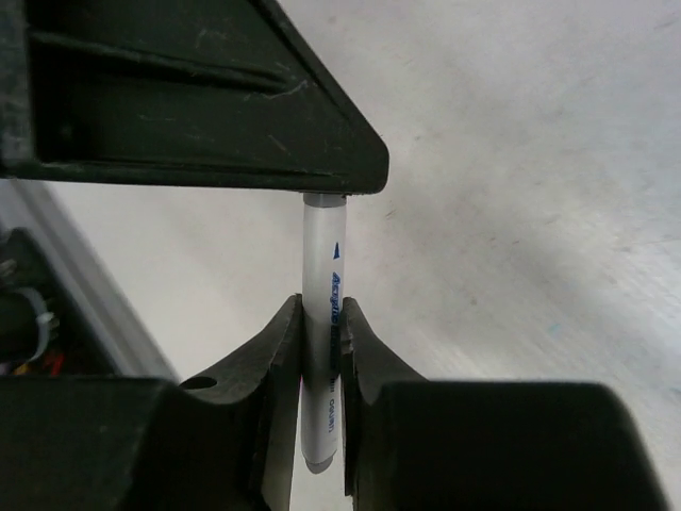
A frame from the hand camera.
[request] Find out if the spot at pixel (87, 278) is farther than 0.6 meters from the camera
[reply] No.
[request] If I'm looking through this camera, how far away is the spot at pixel (218, 292)?
[reply] 0.301 meters.
[request] How far away does the spot at pixel (83, 171) sit from the point where this was shot?
[reply] 0.078 meters.
